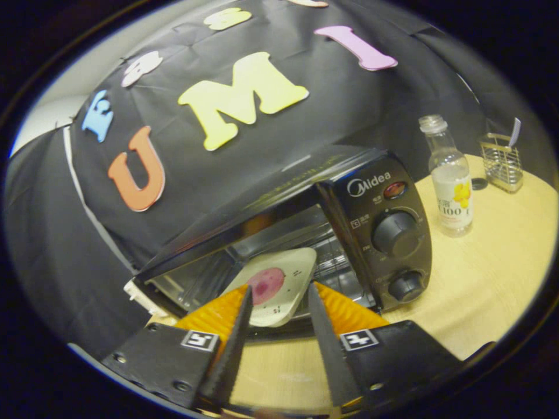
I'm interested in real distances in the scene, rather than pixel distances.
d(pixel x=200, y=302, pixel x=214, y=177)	405 millimeters
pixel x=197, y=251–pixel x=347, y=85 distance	595 millimeters
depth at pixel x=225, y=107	477 millimeters
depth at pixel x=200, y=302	253 millimeters
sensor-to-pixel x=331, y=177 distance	117 millimeters
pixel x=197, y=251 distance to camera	155 millimeters
